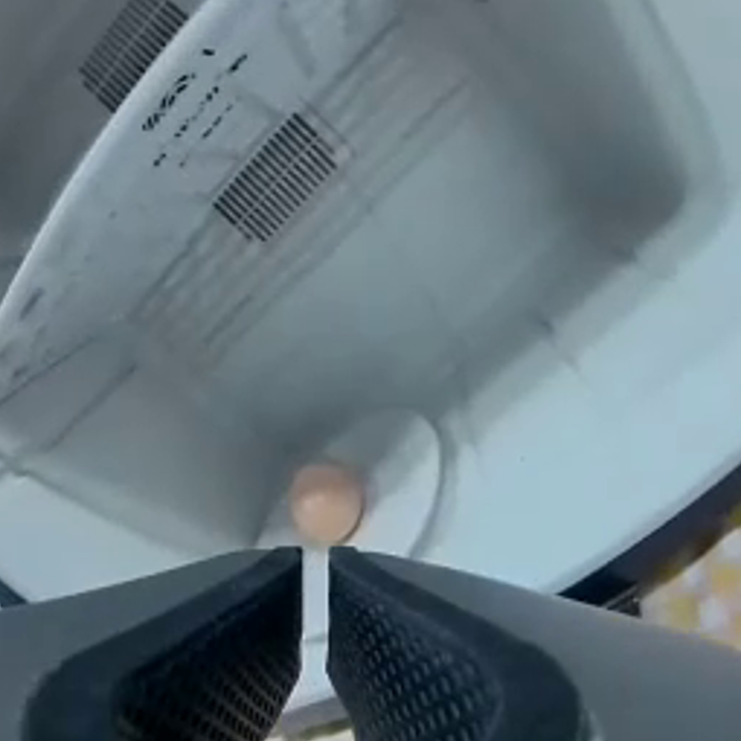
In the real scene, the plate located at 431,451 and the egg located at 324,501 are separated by 2.5 in, point to point.
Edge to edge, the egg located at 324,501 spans 1.6 in.
